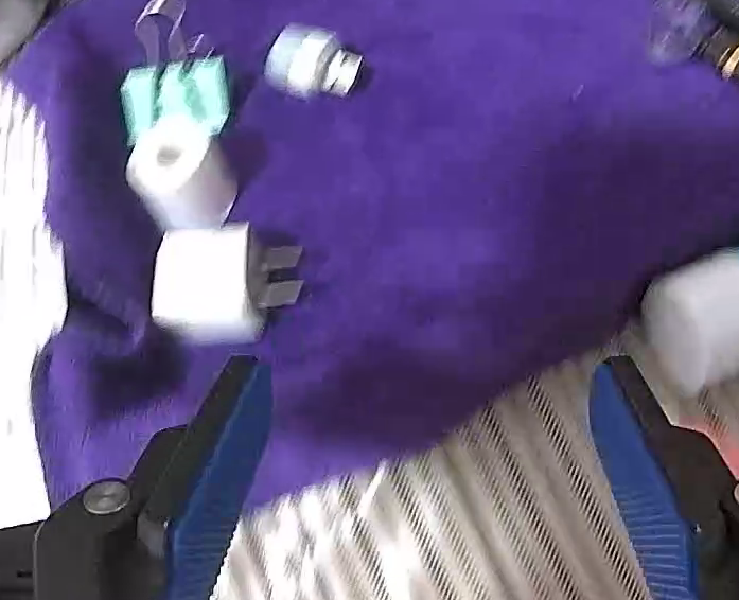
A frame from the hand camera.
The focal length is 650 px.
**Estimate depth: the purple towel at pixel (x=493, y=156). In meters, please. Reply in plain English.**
Seen from the camera, the purple towel at pixel (x=493, y=156) lies at a depth of 0.228 meters.

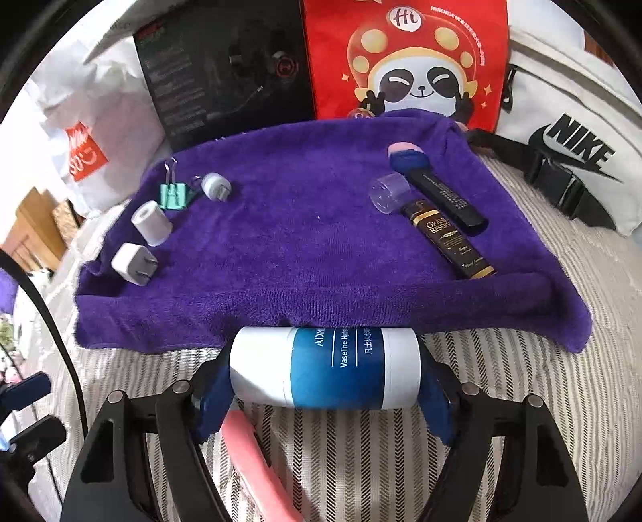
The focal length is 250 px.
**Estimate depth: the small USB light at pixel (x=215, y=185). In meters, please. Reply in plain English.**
Seen from the camera, the small USB light at pixel (x=215, y=185) lies at a depth of 0.194 meters.

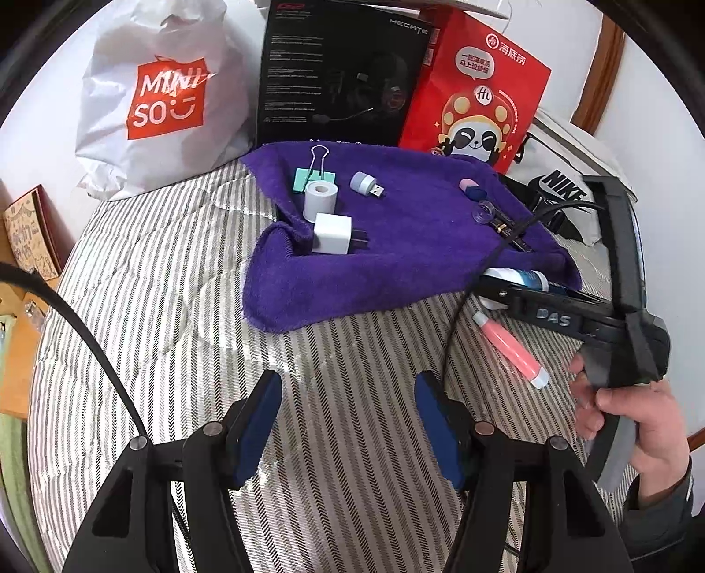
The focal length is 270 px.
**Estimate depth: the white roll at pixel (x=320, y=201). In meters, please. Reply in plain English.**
Seen from the camera, the white roll at pixel (x=320, y=201) lies at a depth of 0.221 meters.

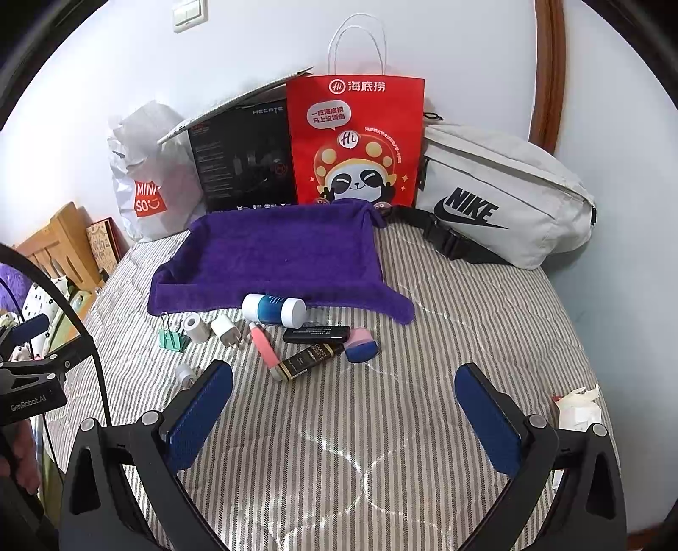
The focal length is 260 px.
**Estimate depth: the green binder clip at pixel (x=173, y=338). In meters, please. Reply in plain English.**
Seen from the camera, the green binder clip at pixel (x=173, y=338) lies at a depth of 0.294 meters.

